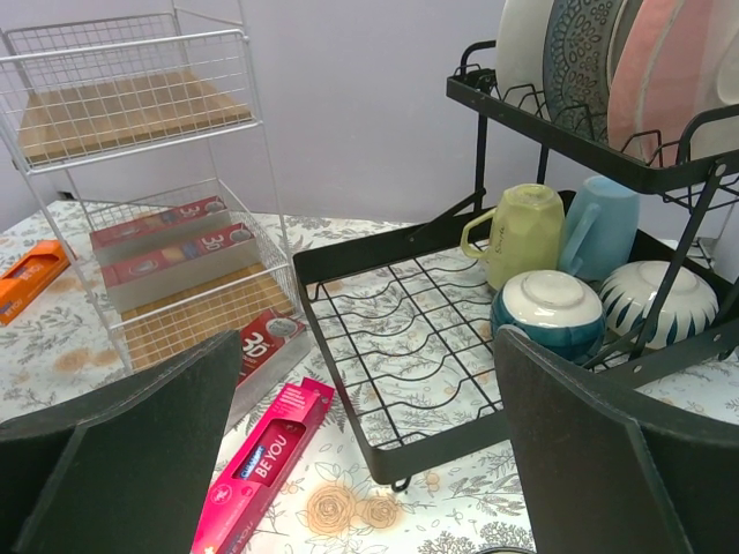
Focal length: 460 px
the surface at (562, 495) depth (from camera) ... 95mm
camera depth of the black dish rack at (404, 335) ... 510mm
nearest to cam (the surface at (491, 328)|the surface at (140, 192)) ... the surface at (491, 328)
camera-to-surface at (527, 91) distance ... 398mm
